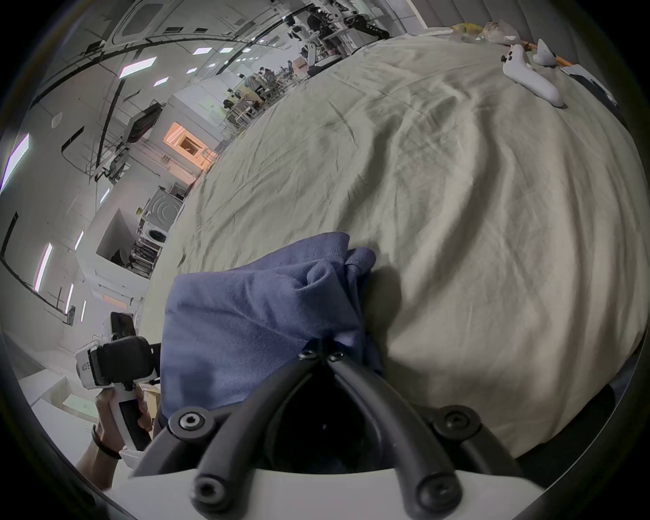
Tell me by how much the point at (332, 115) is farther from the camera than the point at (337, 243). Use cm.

12.6

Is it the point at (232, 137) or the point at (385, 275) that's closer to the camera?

point at (385, 275)

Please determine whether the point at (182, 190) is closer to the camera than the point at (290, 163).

no

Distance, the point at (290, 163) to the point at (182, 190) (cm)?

806.5

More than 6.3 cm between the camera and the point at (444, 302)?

yes

